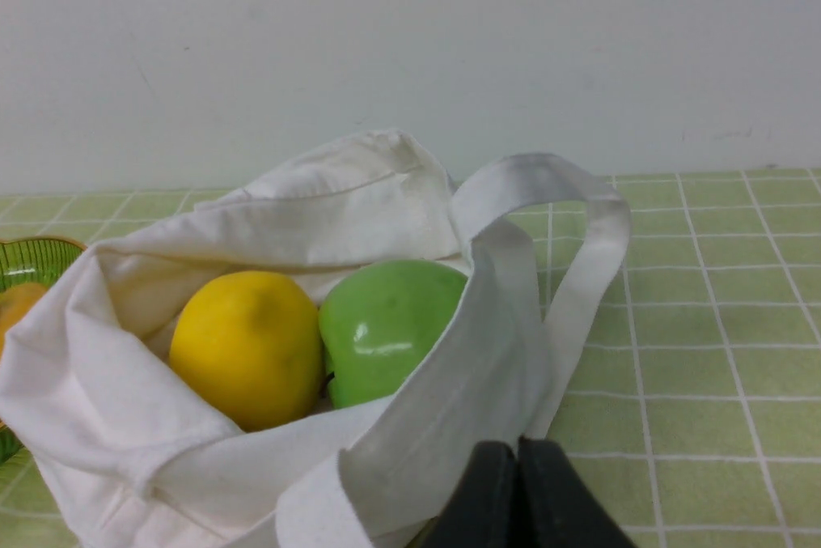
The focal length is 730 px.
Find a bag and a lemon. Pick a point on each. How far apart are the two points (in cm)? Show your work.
Bag: at (412, 438), depth ~ 25.8 cm
Lemon: at (247, 348), depth ~ 29.7 cm
Gap in the image plane ~ 7.7 cm
Depth gap = 29.7 - 25.8 = 3.9 cm
Total distance = sqrt(gap in the image plane**2 + depth gap**2) = sqrt(7.7**2 + 3.9**2) = 8.6 cm
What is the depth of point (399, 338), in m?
0.279
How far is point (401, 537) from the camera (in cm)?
28.2
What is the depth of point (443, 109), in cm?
56.8
